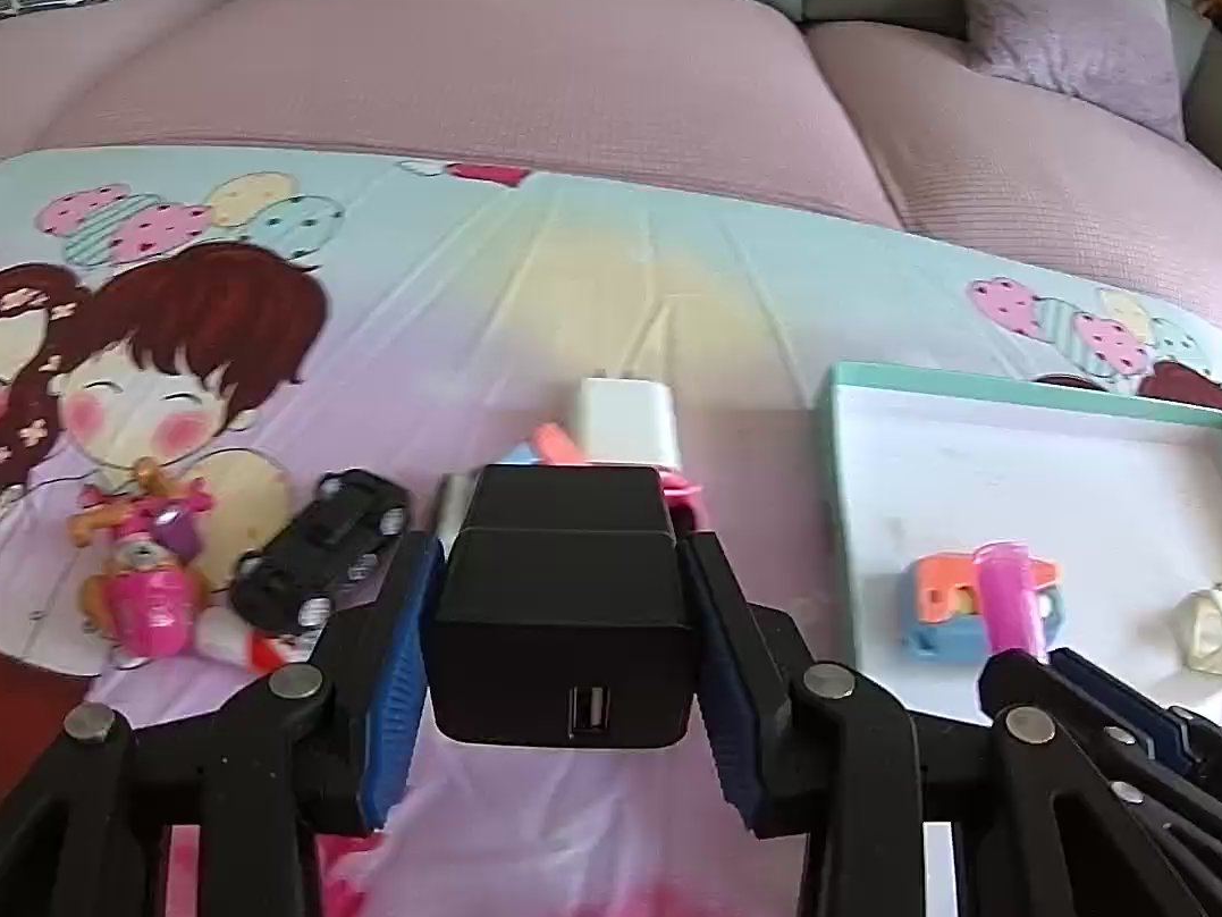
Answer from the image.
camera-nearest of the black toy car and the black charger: black charger
